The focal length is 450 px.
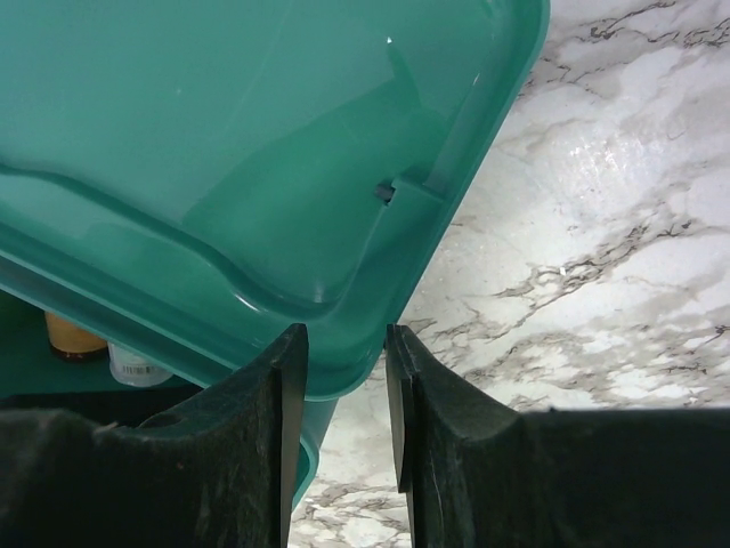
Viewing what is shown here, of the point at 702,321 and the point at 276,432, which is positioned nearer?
the point at 276,432

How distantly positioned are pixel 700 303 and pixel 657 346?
0.033 m

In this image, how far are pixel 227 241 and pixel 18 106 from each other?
9.4 centimetres

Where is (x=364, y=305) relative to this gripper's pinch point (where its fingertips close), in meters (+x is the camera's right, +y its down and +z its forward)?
(0.006, -0.008, 0.015)

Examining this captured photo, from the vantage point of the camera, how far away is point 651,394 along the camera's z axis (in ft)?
0.874

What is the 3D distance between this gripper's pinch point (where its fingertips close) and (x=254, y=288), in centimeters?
4.5

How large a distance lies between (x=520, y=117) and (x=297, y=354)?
0.160 metres

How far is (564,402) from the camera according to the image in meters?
0.284

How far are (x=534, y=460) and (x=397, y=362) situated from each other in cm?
7.6

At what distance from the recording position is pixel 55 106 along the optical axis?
16.7cm

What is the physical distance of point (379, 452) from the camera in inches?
13.68

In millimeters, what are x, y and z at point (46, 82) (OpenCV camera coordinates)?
(-119, -72, 165)

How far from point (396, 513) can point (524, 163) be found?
12.07 inches

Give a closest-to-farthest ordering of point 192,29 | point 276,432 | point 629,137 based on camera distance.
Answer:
point 276,432
point 192,29
point 629,137

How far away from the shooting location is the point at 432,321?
0.912 ft

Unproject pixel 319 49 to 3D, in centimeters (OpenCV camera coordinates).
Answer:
(-1.6, -7.8, 15.5)

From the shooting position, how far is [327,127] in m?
0.160

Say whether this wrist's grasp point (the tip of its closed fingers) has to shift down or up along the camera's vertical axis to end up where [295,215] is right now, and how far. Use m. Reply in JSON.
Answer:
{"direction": "up", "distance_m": 0.041}

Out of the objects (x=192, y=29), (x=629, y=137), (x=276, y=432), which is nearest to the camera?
(x=276, y=432)

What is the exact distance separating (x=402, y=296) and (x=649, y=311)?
16.3cm

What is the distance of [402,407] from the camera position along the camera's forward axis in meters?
0.093

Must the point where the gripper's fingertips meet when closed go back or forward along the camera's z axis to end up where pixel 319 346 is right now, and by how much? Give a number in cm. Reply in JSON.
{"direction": "forward", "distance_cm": 2.0}

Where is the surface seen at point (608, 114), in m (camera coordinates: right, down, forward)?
(0.110, -0.073, 0.202)

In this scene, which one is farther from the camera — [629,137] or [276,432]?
[629,137]

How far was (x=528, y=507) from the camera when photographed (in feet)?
0.116

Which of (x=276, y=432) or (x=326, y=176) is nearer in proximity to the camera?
(x=276, y=432)

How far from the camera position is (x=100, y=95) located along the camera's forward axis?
0.164 m
